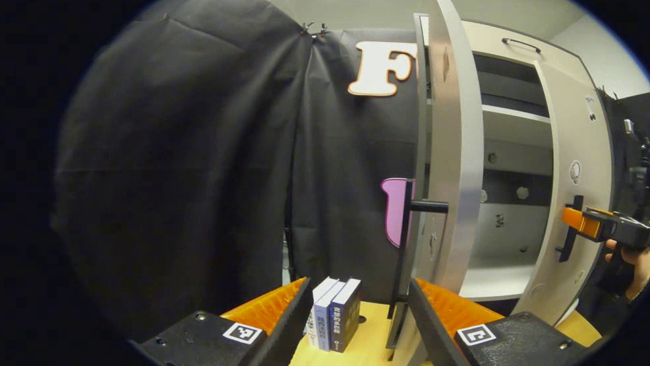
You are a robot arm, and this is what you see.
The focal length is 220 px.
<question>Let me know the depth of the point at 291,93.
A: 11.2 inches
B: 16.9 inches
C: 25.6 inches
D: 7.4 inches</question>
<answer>C</answer>
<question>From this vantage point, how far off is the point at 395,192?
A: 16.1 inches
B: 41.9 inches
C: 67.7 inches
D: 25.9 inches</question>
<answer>D</answer>
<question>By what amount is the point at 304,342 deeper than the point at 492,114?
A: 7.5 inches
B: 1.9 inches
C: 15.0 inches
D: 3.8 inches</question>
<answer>A</answer>
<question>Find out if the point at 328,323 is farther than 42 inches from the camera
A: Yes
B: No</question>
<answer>B</answer>
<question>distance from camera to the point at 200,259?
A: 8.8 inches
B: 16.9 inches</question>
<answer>B</answer>
